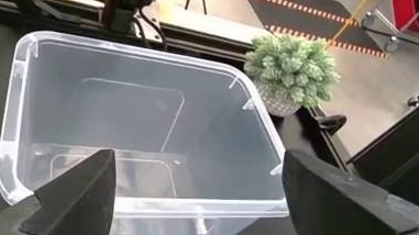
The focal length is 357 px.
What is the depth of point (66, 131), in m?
0.417
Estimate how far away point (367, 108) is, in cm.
258.8
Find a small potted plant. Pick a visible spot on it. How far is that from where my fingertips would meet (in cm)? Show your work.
Where the fingertips would meet: at (197, 166), depth ≈ 10.9 cm
Small potted plant: at (291, 70), depth ≈ 55.6 cm
Ahead = object depth - fingertip depth = 55.6 - 10.9 = 44.7 cm
Right of the fingertips ≈ 19.1 cm
Down from the fingertips ≈ -7.3 cm
Total distance = √(ahead² + right² + down²) = √(44.7² + 19.1² + (-7.3)²) = 49.2 cm
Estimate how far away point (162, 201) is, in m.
0.260
